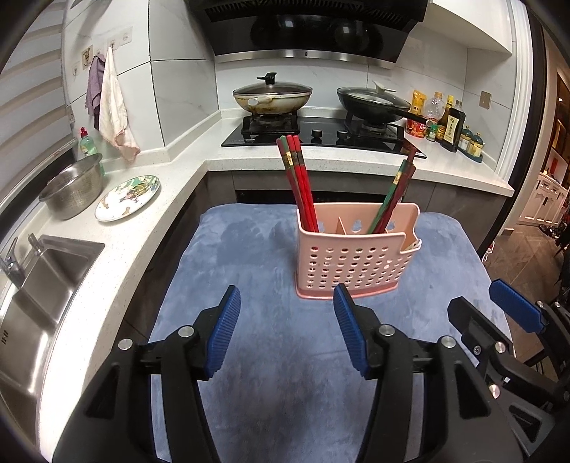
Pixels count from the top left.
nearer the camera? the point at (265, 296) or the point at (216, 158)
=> the point at (265, 296)
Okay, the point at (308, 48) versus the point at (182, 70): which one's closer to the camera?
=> the point at (182, 70)
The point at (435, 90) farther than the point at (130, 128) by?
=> approx. 12 in
